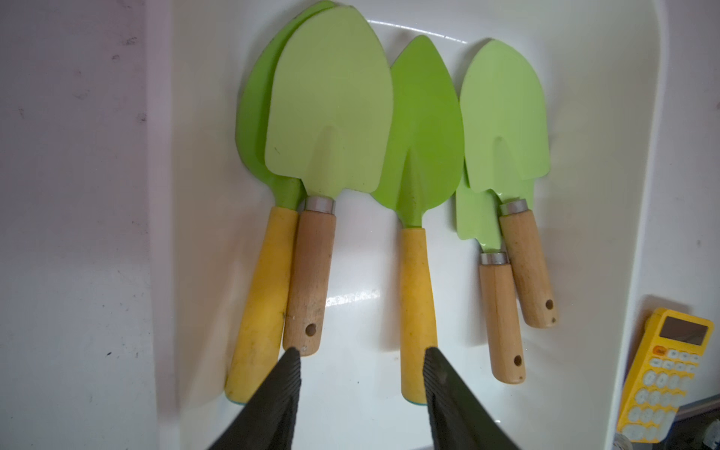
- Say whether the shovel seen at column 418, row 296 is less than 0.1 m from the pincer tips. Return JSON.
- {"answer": true}
